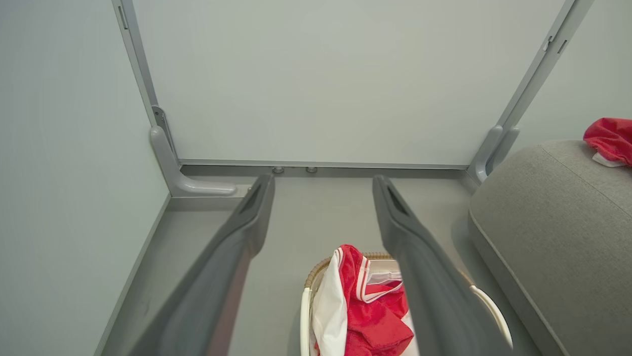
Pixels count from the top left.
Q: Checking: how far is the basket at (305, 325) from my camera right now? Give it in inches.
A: 13.4 inches.
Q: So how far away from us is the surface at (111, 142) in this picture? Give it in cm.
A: 37.6 centimetres.
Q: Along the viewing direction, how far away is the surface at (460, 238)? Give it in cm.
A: 69.3 centimetres.
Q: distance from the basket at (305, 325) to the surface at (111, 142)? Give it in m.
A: 0.404 metres.
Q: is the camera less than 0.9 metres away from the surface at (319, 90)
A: Yes.
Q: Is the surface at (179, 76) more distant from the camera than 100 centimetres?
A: No.
